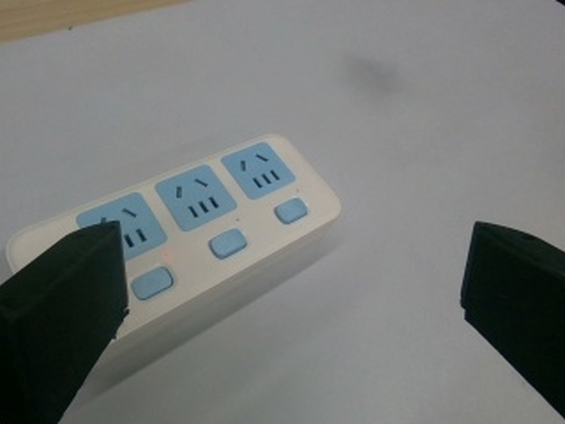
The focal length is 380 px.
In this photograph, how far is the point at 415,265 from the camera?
0.255 meters

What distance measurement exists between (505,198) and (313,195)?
0.178 metres

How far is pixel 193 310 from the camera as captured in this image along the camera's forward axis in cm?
19.2

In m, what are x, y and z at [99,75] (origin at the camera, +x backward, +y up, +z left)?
(-0.278, 0.103, 0.137)

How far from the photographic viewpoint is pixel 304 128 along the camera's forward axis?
0.982ft

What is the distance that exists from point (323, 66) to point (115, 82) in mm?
178

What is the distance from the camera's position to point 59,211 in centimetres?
21.5

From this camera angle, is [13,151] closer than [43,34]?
Yes

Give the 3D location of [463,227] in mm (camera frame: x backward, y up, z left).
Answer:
(-284, -11, -130)

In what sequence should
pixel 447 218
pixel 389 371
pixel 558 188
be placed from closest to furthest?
pixel 389 371
pixel 447 218
pixel 558 188

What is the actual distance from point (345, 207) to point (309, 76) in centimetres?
13.4

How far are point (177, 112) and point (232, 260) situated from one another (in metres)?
0.140

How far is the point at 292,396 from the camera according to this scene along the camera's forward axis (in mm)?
194

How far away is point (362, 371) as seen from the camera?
0.209 meters

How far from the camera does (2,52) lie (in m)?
0.268

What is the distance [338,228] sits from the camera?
25.6 cm

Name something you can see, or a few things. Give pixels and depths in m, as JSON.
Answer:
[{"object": "strip", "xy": [186, 239], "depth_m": 0.191}]

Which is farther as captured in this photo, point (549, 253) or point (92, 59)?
point (92, 59)
